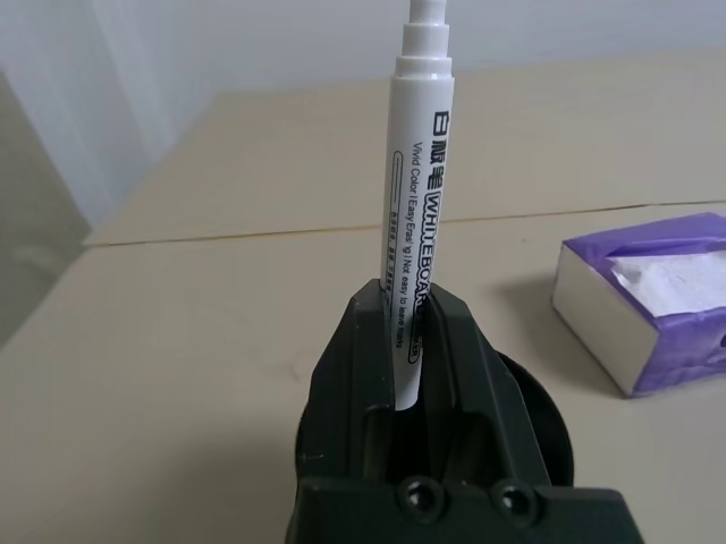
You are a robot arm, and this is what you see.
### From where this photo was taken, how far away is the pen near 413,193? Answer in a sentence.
The z-distance from the camera to the pen near 413,193 is 0.105 metres.

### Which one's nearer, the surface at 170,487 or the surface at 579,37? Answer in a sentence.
Of the surface at 579,37 and the surface at 170,487, the one nearer the lens is the surface at 170,487.

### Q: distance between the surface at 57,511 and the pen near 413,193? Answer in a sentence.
distance from the surface at 57,511 to the pen near 413,193 is roughly 0.290 metres

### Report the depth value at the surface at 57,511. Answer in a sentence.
The image puts the surface at 57,511 at a depth of 0.258 metres.

